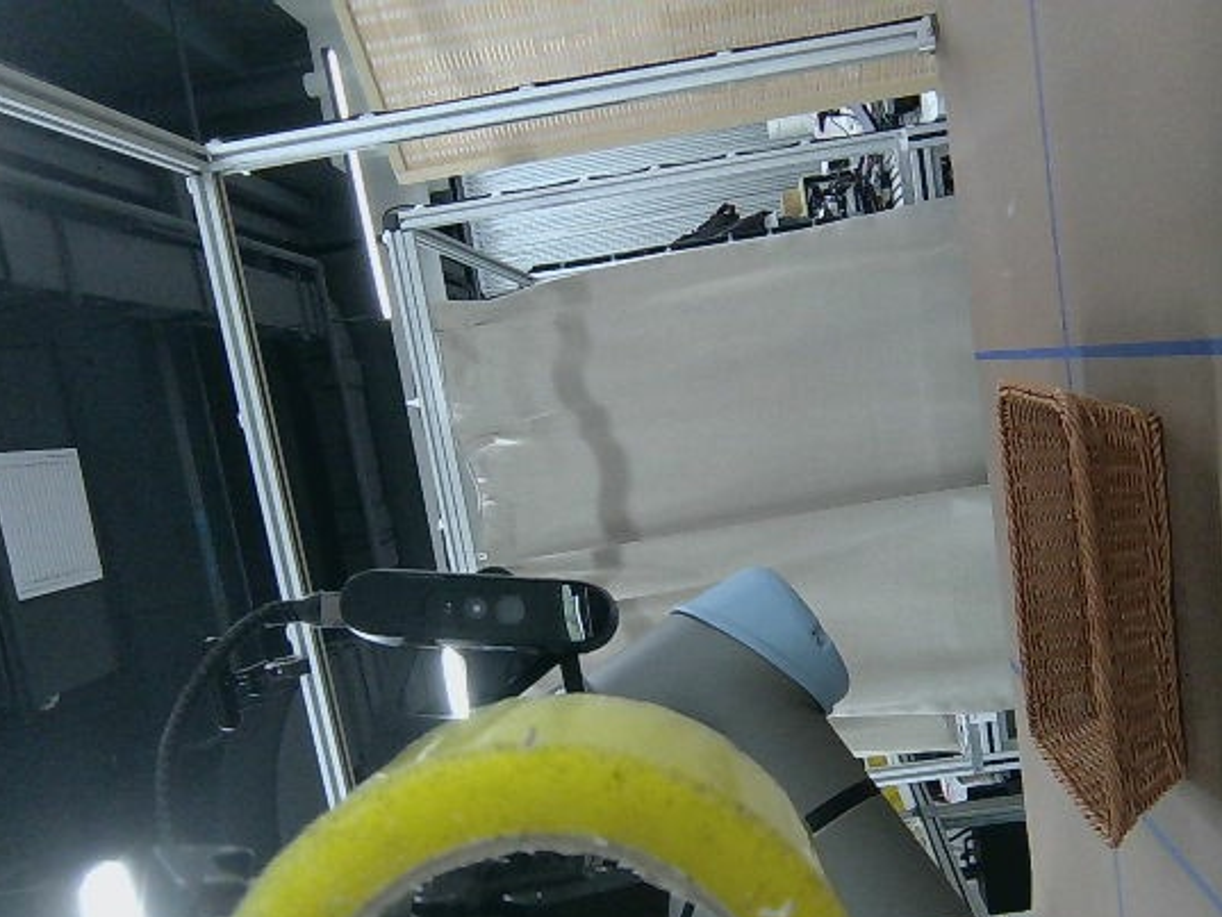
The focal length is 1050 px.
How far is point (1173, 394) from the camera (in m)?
0.70
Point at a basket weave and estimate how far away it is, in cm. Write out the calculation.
Position in the image: (1084, 456)
Endpoints: (1076, 397), (1117, 844)
Apparent span = sqrt((1117 - 1076)**2 + (844 - 397)**2) = 449 px
Physical span ~ 31.8 cm
Distance from the camera = focal length * physical span / apparent span = 1050 * 31.8 / 449 = 74.4 cm
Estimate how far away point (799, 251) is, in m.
1.83
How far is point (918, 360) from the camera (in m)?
1.82
